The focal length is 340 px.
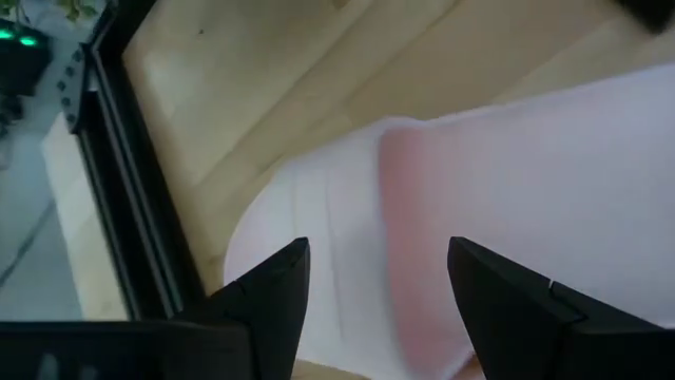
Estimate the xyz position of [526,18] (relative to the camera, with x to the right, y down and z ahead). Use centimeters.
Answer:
(7.9, -7.5, 14.4)

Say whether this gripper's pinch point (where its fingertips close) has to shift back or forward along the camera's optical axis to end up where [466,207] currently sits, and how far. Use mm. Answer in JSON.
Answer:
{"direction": "forward", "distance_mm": 41}

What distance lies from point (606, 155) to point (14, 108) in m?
3.051

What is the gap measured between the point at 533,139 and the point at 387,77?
76 millimetres

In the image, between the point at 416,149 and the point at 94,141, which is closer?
the point at 416,149

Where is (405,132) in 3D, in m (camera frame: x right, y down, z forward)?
(0.030, -0.028, 0.156)

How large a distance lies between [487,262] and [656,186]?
8.9cm

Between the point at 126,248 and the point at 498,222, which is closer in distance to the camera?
the point at 498,222

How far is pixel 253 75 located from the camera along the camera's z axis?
0.227 metres

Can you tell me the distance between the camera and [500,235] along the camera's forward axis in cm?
14.4

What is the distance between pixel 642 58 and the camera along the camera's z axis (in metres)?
0.124

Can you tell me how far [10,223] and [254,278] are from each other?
3235mm

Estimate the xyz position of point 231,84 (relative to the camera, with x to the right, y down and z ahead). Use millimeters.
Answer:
(-76, -76, 238)

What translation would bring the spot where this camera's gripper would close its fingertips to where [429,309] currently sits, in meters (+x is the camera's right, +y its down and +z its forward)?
(0.029, 0.032, 0.041)

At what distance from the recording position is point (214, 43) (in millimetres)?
247

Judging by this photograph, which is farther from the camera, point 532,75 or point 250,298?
point 532,75

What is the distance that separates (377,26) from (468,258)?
0.460ft

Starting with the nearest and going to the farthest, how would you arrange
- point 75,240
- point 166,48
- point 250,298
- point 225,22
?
point 250,298
point 225,22
point 166,48
point 75,240

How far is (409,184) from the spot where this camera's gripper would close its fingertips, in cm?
5.7

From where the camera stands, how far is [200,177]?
254 mm

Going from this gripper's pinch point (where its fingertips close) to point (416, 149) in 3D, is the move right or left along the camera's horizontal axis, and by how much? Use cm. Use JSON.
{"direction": "right", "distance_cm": 2.5}

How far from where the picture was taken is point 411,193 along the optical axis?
0.515 ft

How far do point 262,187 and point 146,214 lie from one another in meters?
0.105

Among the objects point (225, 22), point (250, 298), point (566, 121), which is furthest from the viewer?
point (225, 22)

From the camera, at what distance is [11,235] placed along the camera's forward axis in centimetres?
234.3

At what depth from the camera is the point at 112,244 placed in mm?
270

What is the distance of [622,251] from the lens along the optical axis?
12.5 centimetres
